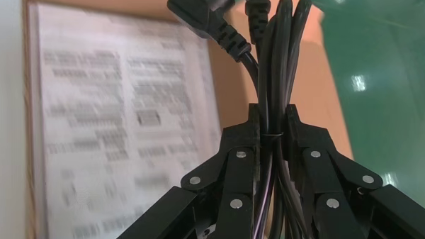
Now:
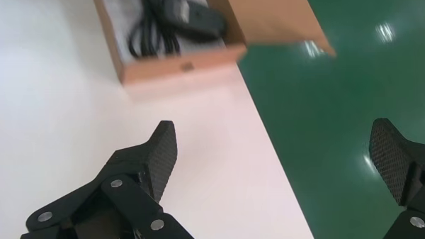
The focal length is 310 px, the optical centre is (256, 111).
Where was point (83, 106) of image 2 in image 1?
out of view
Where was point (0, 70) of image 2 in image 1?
out of view
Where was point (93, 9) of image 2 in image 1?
[16, 99]
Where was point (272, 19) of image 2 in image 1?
hidden
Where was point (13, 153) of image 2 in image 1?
out of view
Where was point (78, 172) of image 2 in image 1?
out of view
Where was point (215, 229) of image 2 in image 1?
out of view
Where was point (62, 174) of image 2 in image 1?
out of view
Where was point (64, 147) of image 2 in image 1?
out of view
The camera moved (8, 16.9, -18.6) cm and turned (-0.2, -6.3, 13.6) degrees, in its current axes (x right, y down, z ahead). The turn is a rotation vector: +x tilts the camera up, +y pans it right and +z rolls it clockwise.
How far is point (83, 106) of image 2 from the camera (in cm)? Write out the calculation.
Same point in image 1: out of view, so can't triangulate
Depth by eye: about 37.0 cm
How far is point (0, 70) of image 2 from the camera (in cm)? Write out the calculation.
Same point in image 1: out of view, so can't triangulate
Depth by eye: about 34.1 cm
